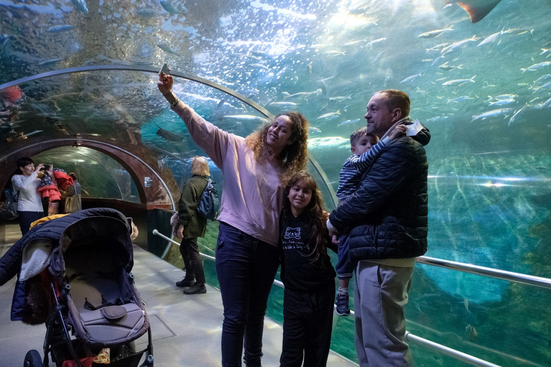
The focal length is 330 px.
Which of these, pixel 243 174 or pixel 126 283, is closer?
pixel 243 174

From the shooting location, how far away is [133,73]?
4734mm

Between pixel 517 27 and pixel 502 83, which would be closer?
pixel 517 27

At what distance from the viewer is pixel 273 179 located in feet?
6.28

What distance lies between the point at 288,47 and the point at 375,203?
434 centimetres

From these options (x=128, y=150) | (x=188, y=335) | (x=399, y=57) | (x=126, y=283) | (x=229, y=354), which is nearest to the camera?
(x=229, y=354)

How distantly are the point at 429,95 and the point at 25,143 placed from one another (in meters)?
12.9

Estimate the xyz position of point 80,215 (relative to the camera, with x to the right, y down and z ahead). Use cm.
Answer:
(-129, 21, 221)

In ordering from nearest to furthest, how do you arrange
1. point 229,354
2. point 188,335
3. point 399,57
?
point 229,354
point 188,335
point 399,57

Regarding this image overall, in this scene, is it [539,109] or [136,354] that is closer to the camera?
[136,354]

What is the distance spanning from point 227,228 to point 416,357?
35.9ft

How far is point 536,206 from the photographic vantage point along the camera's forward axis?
11.9 m

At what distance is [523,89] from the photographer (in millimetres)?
11516

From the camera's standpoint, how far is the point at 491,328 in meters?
12.4

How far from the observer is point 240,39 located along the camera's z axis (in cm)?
430

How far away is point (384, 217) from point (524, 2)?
9987 millimetres

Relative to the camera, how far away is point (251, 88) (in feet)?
19.0

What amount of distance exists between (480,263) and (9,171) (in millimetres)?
17160

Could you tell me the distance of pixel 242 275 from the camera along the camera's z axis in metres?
1.76

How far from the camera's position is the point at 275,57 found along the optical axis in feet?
17.1

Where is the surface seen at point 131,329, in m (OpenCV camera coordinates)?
(-0.82, 0.84, 1.91)

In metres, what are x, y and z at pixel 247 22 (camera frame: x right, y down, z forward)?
(-0.34, -1.96, 4.06)

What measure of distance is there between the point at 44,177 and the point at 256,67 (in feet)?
13.1
